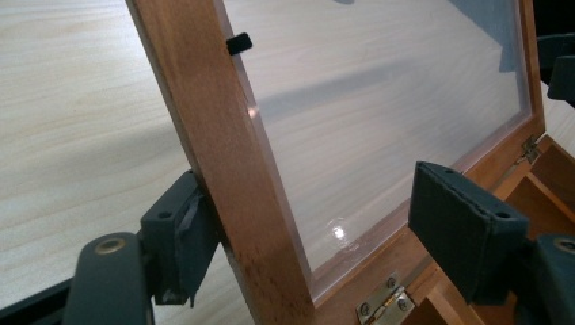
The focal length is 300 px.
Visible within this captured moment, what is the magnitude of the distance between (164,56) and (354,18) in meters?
0.32

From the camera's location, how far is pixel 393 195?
213 mm

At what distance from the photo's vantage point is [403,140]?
25.0 centimetres

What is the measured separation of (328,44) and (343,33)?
0.117 ft

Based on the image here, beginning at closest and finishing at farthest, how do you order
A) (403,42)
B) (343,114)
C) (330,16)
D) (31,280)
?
(31,280) → (343,114) → (330,16) → (403,42)

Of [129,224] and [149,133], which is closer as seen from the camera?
[129,224]

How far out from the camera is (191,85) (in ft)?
0.24

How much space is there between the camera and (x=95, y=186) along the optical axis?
148 mm

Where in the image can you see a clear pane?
[380, 102]

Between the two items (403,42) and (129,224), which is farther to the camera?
(403,42)

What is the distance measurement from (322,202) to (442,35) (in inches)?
13.71

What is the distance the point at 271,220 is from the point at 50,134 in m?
0.14

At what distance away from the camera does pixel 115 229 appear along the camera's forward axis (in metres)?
0.14

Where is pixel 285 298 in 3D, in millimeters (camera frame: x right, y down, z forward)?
(-1, 39, 84)

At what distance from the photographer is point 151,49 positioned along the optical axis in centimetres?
6.8

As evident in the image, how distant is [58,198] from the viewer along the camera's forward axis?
0.458 feet

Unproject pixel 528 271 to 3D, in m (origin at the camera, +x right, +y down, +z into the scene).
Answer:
(0.050, 0.023, 0.061)

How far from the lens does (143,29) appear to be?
0.222 feet
